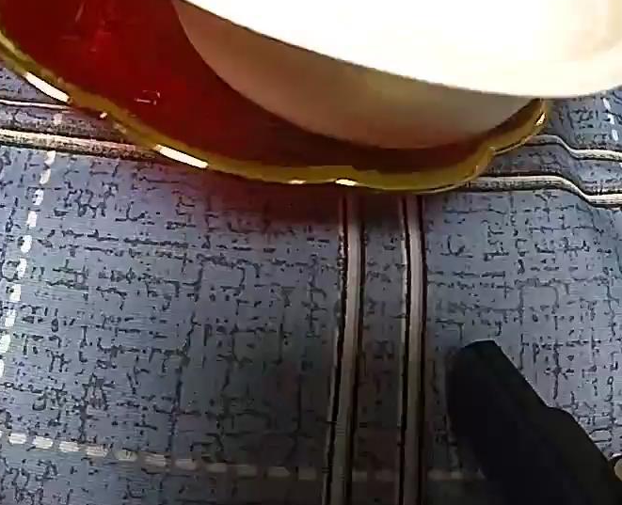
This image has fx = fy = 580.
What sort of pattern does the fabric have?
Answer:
It has dark, broken crosshatch marks with pale stripes edged in black and white dashed lines.
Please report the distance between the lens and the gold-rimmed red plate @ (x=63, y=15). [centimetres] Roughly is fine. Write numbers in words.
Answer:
Thirteen centimetres.
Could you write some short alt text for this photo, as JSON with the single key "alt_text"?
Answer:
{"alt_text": "White dish on a red plate with a gold rim, resting on a blue patterned cloth, with a black gripper finger at the lower right"}
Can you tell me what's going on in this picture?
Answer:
A white dish sits on a red, gold-rimmed plate on a blue patterned cloth, with a dark gripper finger reaching in from the lower right.
